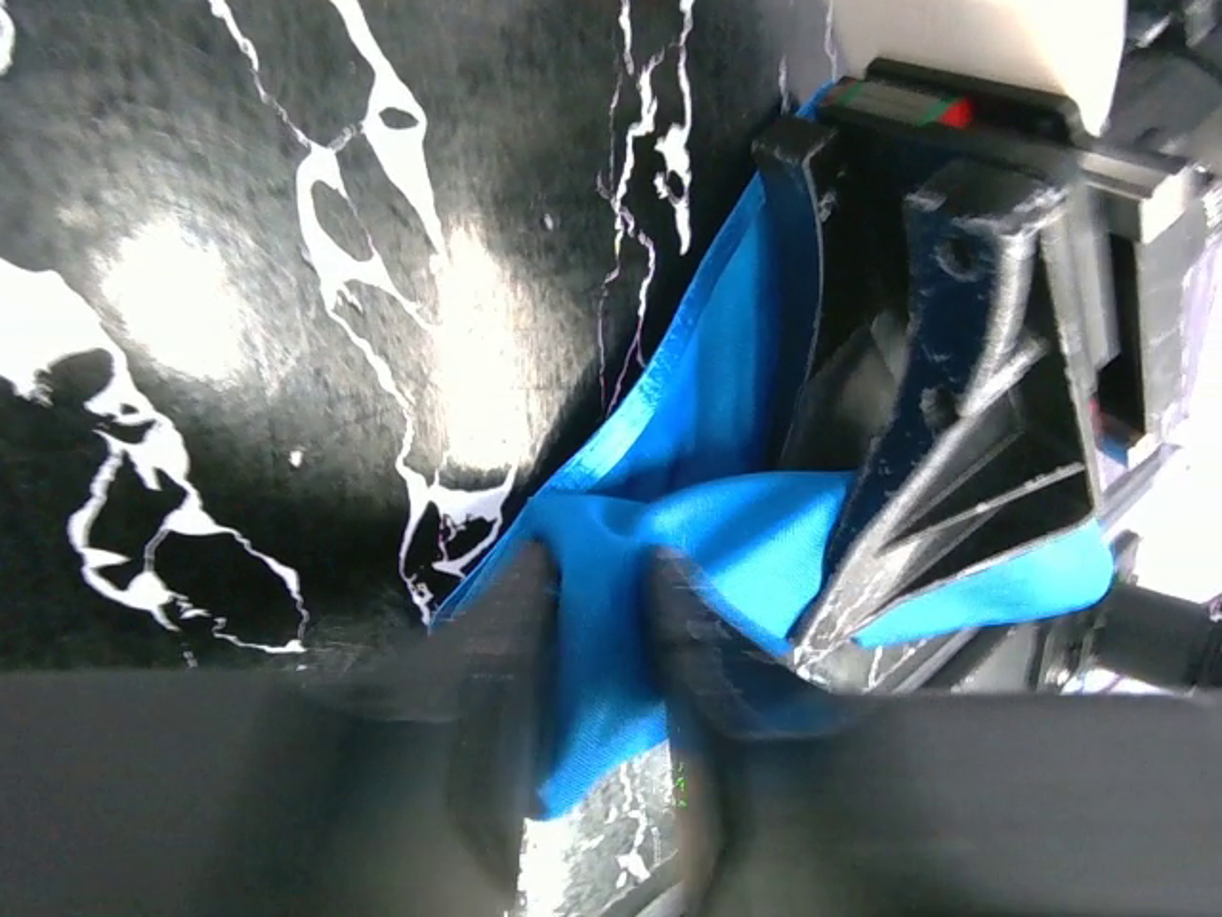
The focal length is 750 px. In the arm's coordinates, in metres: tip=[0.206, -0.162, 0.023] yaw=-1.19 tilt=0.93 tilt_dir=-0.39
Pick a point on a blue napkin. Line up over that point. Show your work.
Blue napkin: at (749, 549)
Spot straight below the gripper: (547, 538)
Offset right in the image ≈ 0.028 m
Offset up in the image ≈ 0.001 m
Image right, in the arm's axes = (cos(yaw), sin(yaw)) = (cos(-1.19), sin(-1.19)) = (0.372, -0.928)
Image up, in the arm's axes = (-sin(yaw), cos(yaw)) = (0.928, 0.372)
Move = offset right × image right + offset up × image up = 0.028 × (0.372, -0.928) + 0.001 × (0.928, 0.372) = (0.011, -0.026) m
Goal = tip + move = (0.206, -0.162) + (0.011, -0.026) = (0.217, -0.188) m
Length of the move = √(0.011² + (-0.026)²) = 0.028 m
Lined up already (within 0.02 m)? 0.028 ≥ 0.02, so no
